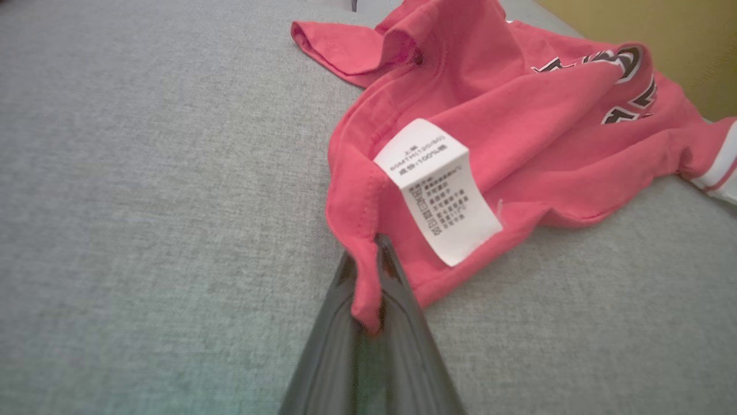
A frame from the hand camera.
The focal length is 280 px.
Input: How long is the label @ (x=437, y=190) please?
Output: around 0.054 metres
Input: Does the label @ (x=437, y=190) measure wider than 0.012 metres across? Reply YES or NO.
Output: YES
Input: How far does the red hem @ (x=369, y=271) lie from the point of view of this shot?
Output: around 0.080 metres
